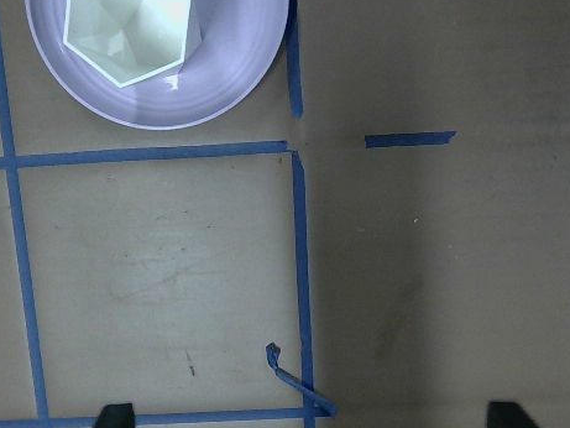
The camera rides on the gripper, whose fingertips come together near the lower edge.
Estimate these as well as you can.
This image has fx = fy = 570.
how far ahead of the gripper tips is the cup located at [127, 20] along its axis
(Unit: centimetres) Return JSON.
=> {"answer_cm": 30.8}
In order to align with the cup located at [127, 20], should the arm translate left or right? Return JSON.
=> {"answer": "left"}
